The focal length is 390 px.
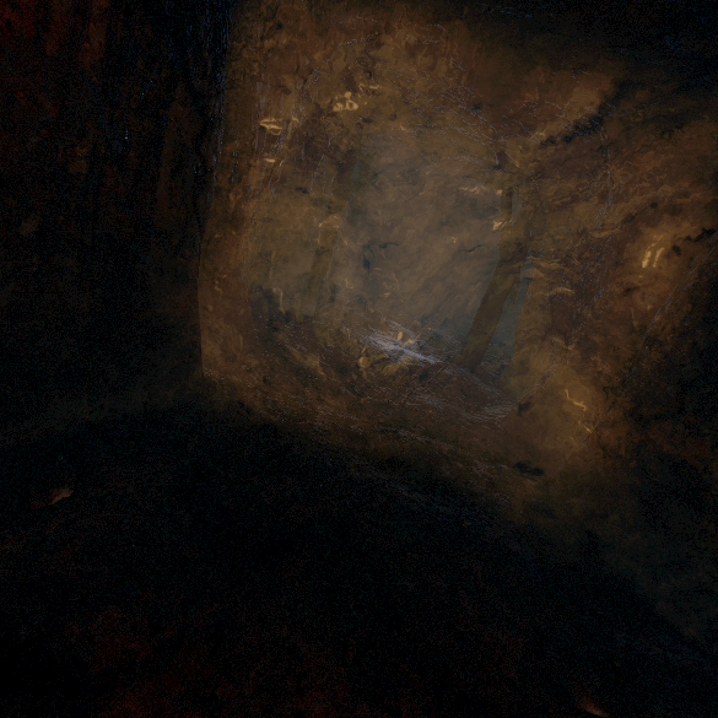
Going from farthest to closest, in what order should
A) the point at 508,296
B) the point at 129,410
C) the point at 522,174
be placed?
the point at 508,296 > the point at 522,174 > the point at 129,410

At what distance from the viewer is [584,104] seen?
16.1 feet

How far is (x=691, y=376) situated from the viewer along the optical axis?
3485mm

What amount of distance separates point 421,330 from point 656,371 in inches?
298

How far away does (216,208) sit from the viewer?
15.2ft

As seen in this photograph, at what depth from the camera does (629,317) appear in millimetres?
4626

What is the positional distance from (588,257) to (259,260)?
5843 mm

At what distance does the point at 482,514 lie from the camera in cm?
396

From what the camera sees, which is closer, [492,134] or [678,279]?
[678,279]

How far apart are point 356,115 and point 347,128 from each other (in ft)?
2.85

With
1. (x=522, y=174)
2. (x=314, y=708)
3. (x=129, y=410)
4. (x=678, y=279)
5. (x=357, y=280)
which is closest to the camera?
(x=314, y=708)

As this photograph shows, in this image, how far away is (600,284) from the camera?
213 inches

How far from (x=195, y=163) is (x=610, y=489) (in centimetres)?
500

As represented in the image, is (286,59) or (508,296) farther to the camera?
(508,296)

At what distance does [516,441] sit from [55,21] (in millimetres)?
5963

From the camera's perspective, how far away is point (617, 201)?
5328 millimetres

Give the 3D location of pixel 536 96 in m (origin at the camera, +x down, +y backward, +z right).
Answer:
(-3.52, -5.16, 2.38)

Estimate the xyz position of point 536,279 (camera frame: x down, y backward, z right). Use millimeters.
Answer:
(-1540, -7457, 3433)

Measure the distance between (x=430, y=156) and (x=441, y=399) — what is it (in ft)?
23.5

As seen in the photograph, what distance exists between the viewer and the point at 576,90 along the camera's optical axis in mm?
4621

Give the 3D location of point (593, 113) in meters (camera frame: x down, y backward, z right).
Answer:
(-3.22, -5.02, 3.07)

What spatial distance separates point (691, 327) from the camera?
3626mm

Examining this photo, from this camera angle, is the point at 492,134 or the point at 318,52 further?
the point at 492,134
